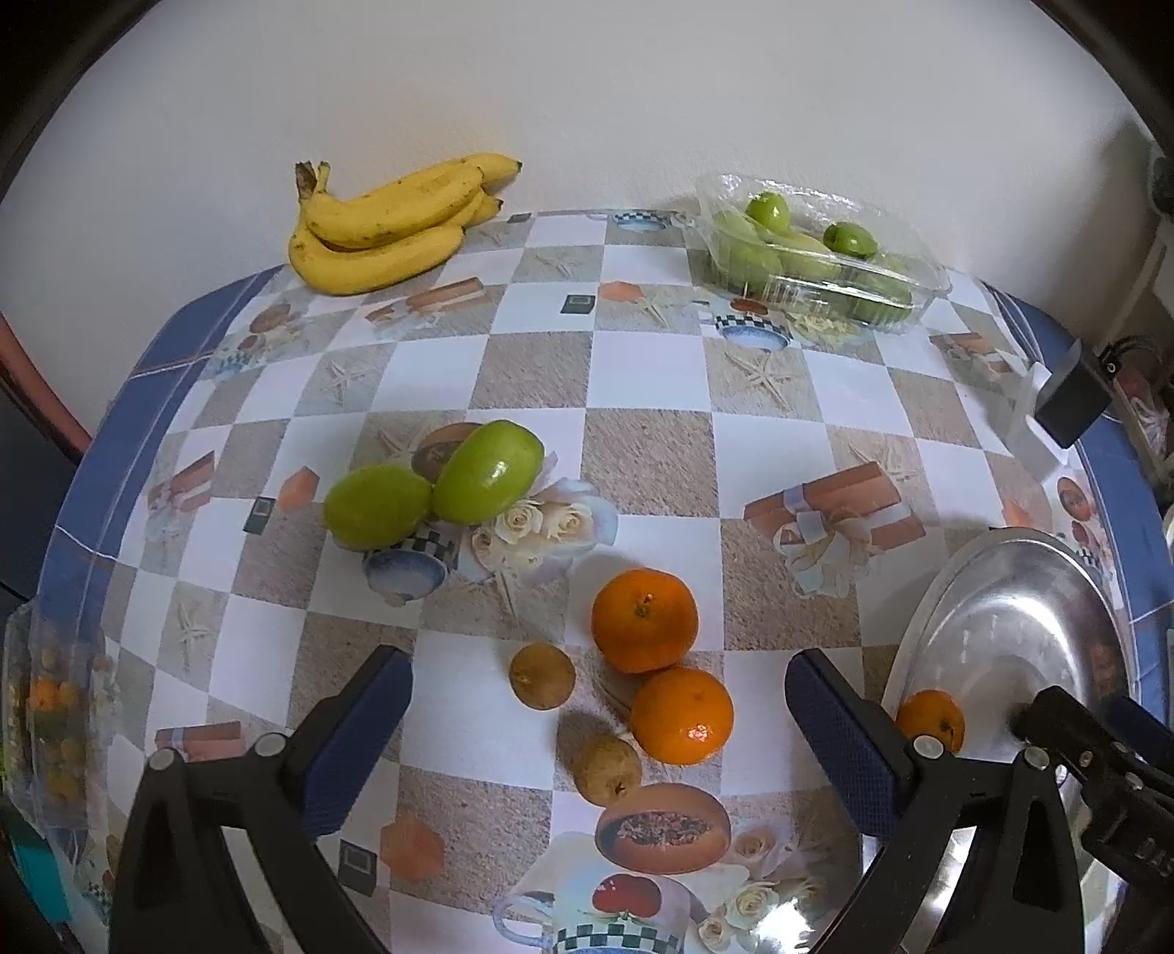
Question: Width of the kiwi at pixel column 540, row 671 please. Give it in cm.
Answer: 2.5

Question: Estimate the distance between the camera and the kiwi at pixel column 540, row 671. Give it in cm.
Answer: 15.3

